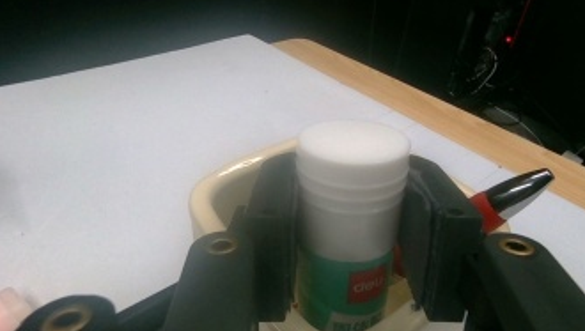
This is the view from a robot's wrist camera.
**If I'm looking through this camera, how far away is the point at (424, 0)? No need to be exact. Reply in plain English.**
It's about 134 cm away.

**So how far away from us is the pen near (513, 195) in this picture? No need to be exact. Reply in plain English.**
9 cm or so.

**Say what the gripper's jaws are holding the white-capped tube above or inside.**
A cream-coloured container

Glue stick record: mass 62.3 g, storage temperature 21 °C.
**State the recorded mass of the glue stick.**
The recorded mass of the glue stick is 62.3 g.

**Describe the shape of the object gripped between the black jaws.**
Cylindrical

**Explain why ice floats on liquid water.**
Ice floats because it is less dense than liquid water.

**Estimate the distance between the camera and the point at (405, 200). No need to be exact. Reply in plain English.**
It's about 9 cm away.

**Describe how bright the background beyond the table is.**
Very dark, almost black

